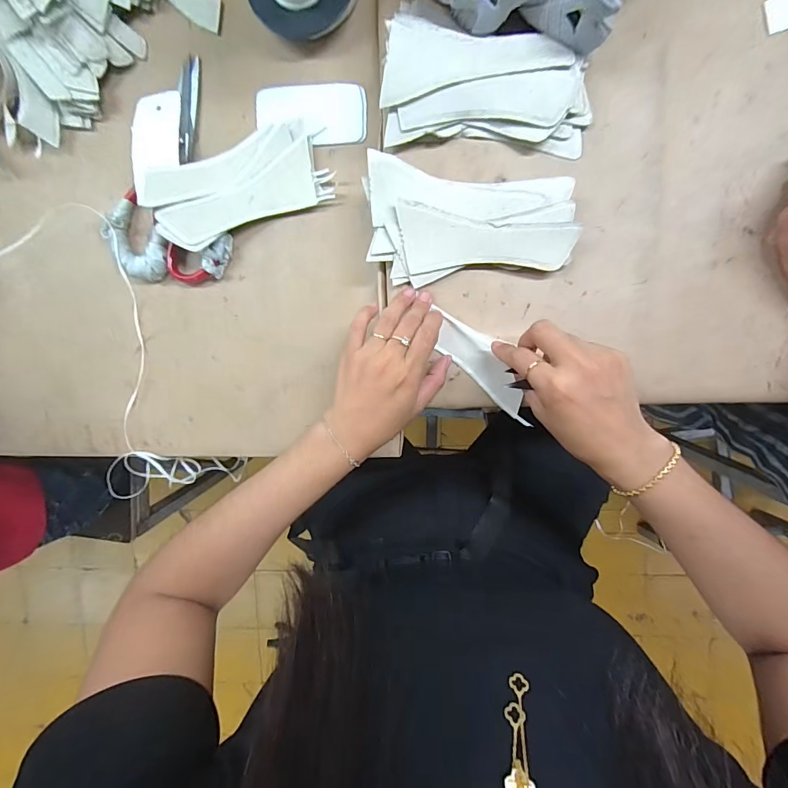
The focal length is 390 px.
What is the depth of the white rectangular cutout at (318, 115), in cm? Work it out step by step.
Opposite edges: (255, 118), (366, 112)
Actual size ≈ 11.0 cm
Apparent size = √((366 - 255)² + (118 - 112)²) = 111 px
Distance from the camera = focal length · actual size / apparent size = 390 · 11.0 / 111 = 38.6 cm
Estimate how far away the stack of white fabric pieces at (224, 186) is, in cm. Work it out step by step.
Opposite edges: (140, 204), (310, 137)
Actual size ≈ 17.9 cm
Apparent size = √((310 - 140)² + (204 - 137)²) = 183 px
Distance from the camera = focal length · actual size / apparent size = 390 · 17.9 / 183 = 38.1 cm
